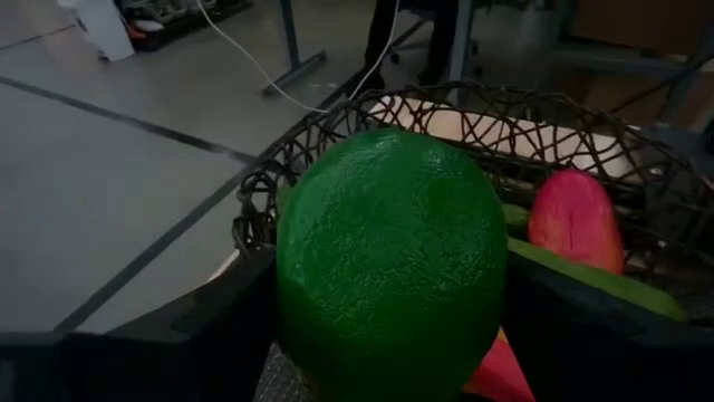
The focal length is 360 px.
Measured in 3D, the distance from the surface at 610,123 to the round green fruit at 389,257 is 0.29 m.
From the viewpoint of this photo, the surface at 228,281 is 0.08 m away.
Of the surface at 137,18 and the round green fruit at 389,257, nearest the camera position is the round green fruit at 389,257.
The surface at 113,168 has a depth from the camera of 1.85 m.
